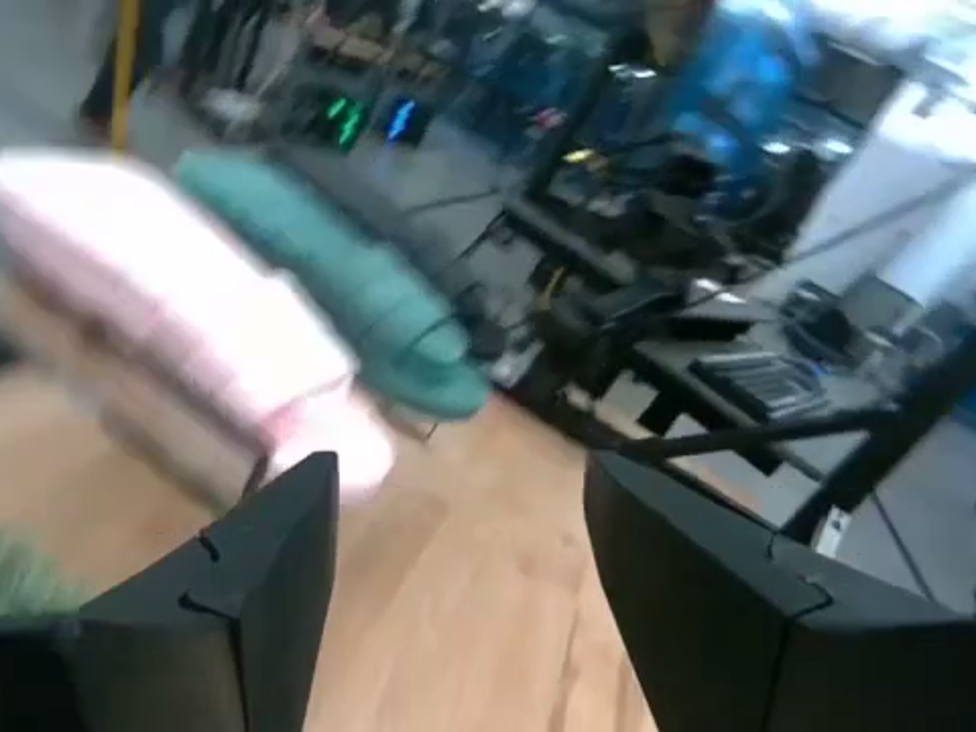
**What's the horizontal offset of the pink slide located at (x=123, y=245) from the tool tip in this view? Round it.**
Probably 0.15 m left.

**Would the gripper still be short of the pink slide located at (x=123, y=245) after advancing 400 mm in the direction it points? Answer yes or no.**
no

